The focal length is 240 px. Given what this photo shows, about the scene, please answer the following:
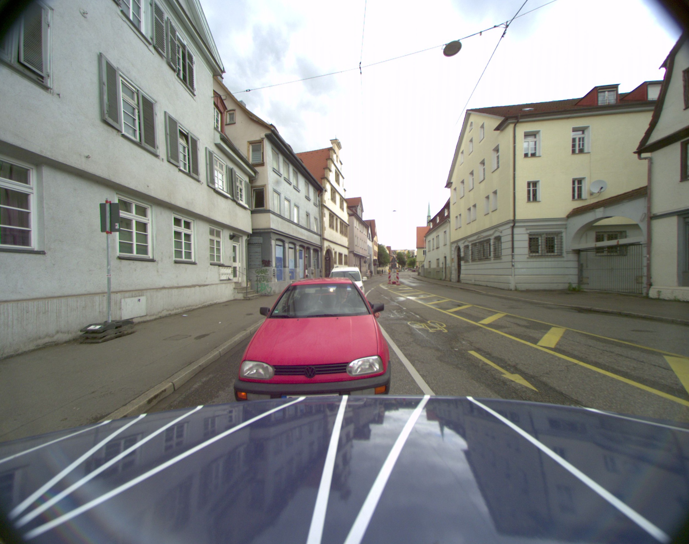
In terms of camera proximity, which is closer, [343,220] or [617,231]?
[617,231]

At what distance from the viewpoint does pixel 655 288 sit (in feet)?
34.1

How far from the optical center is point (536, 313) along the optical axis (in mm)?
8993

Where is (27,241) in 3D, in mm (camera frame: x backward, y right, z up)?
(-4501, -5929, 627)

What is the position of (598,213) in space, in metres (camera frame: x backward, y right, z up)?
(-12.96, 13.54, 3.28)

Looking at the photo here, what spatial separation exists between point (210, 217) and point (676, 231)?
18706 mm

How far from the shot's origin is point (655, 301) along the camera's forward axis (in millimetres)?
10197

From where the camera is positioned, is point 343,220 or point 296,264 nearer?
point 296,264

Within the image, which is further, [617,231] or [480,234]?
[480,234]

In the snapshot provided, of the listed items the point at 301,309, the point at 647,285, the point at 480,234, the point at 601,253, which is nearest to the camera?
the point at 301,309

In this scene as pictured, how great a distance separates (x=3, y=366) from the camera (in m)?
3.98

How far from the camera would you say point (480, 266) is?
20.0 metres

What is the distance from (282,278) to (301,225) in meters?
5.21

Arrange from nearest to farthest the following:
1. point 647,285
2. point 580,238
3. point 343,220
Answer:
point 647,285 < point 580,238 < point 343,220

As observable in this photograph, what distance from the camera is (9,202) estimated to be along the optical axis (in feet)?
14.5

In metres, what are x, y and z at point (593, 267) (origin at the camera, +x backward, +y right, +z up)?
(-14.98, 15.30, 0.46)

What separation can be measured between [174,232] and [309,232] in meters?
13.0

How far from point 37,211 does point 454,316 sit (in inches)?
416

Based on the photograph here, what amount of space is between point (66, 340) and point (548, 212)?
21555mm

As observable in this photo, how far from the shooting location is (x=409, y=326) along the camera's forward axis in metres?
7.09

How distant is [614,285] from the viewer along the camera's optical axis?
584 inches

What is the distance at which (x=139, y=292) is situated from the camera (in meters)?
6.74

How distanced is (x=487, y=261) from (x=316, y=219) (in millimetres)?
15002
